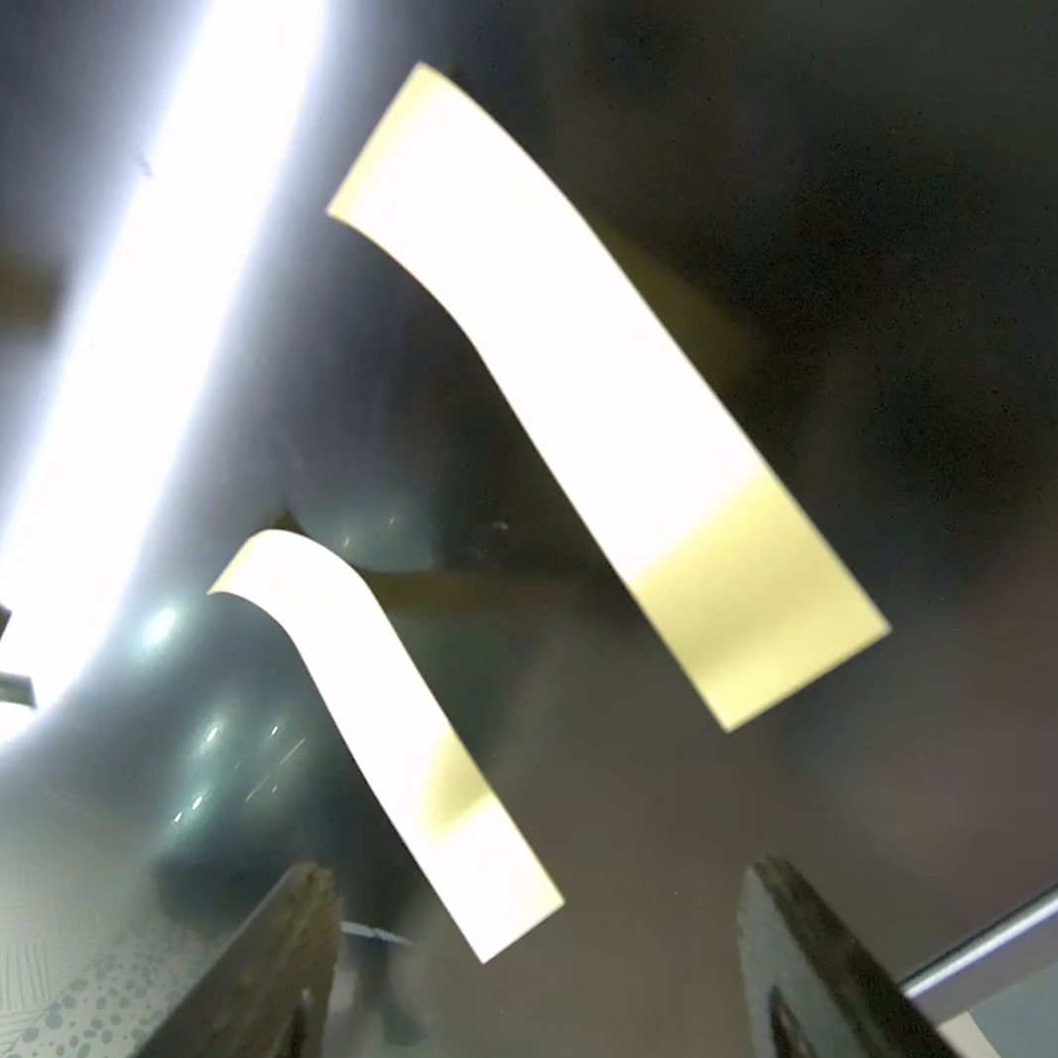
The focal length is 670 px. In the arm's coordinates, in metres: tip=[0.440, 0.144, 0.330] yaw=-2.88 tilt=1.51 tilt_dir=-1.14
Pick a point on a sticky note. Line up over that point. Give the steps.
Sticky note: pixel (401, 751)
Where the gripper would land: (534, 904)
Error right in the image ≈ -0.002 m
Error up in the image ≈ 0.019 m
Image right, in the arm's axes = (cos(yaw), sin(yaw)) = (cos(-2.88), sin(-2.88)) = (-0.966, -0.259)
Image up, in the arm's axes = (-sin(yaw), cos(yaw)) = (0.259, -0.966)
Move = error right × image right + error up × image up = -0.002 × (-0.966, -0.259) + 0.019 × (0.259, -0.966) = (0.007, -0.018) m
Goal = tip + move = (0.440, 0.144) + (0.007, -0.018) = (0.447, 0.126) m
Length of the move = √(0.007² + (-0.018)²) = 0.019 m
Already lined up (within 0.02 m)? 0.019 < 0.02, so yes
